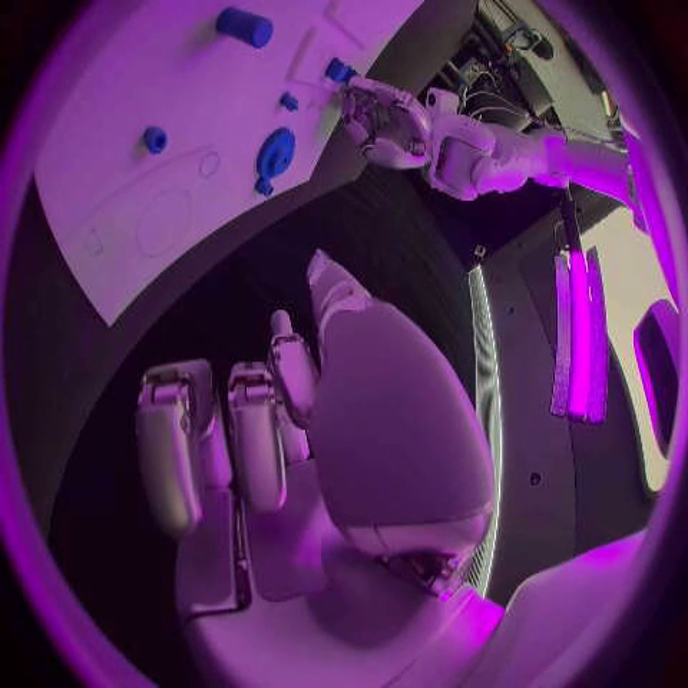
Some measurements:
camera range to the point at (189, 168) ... 0.117 metres
